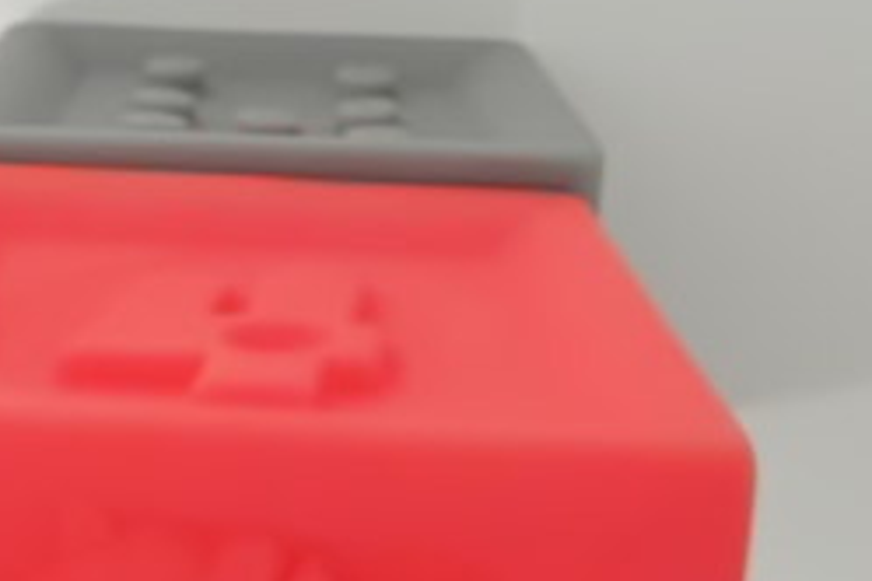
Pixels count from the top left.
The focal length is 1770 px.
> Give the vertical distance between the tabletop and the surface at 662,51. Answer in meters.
0.000 m
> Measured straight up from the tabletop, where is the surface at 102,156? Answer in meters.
0.051 m
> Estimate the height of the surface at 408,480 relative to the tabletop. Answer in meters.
0.106 m
